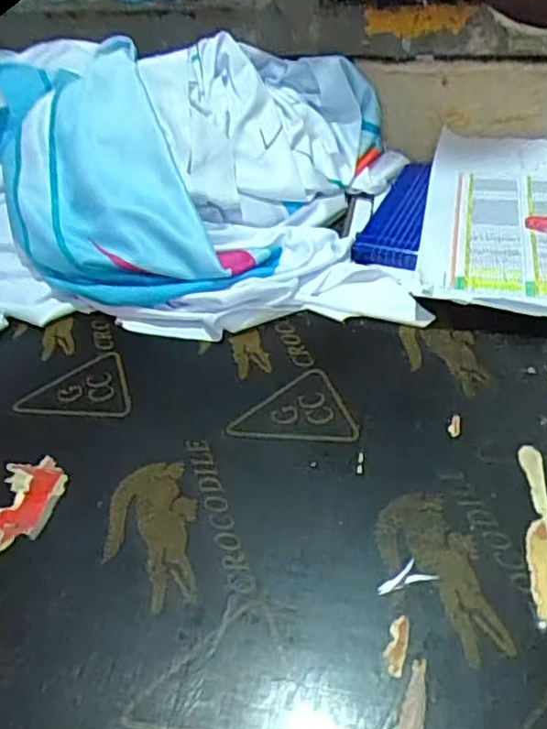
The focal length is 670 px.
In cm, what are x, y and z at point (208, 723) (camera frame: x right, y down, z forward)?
(-3.1, 17.2, 31.4)

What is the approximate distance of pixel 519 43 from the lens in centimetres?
63.7

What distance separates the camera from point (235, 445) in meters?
0.457

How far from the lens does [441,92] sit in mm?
685

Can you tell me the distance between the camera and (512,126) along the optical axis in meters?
0.698

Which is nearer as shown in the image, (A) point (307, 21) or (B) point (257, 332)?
(B) point (257, 332)

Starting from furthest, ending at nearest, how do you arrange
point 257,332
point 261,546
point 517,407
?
point 257,332 → point 517,407 → point 261,546

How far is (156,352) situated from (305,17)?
0.360 m

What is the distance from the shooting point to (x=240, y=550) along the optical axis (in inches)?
15.36

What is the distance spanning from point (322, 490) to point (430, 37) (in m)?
0.462

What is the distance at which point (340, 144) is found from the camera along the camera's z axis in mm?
692

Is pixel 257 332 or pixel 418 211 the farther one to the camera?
pixel 418 211

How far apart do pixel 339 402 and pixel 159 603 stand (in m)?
0.190

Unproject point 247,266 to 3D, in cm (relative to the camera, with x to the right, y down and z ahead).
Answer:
(-2.2, -8.2, 56.1)

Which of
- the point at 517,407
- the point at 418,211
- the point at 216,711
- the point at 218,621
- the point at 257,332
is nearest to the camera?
the point at 216,711

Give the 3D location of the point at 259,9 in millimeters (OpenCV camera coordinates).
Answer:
(-13, -341, 651)

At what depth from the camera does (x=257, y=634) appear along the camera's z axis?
346 millimetres

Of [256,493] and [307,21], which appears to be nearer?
[256,493]

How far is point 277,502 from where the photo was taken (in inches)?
16.52

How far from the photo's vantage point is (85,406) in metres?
0.497

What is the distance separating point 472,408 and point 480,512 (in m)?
0.094

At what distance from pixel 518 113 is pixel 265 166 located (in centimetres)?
27.0

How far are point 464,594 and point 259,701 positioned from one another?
123 mm
